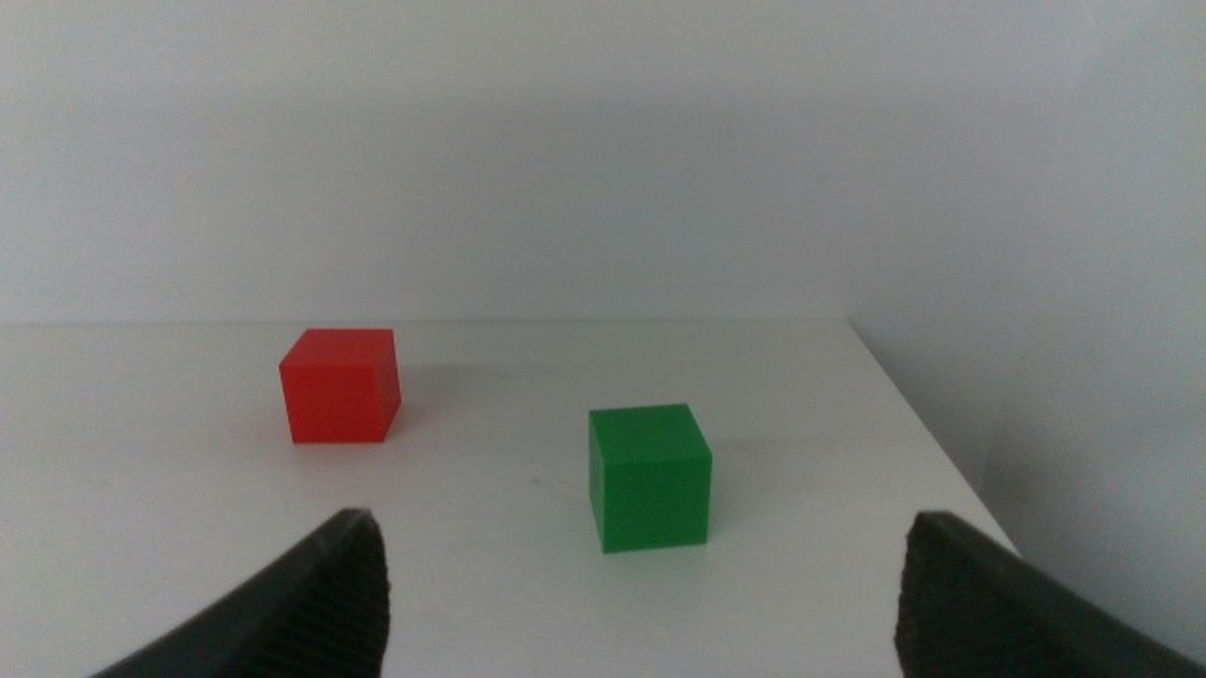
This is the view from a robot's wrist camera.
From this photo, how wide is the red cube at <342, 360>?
0.066m

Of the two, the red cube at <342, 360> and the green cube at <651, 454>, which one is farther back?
the red cube

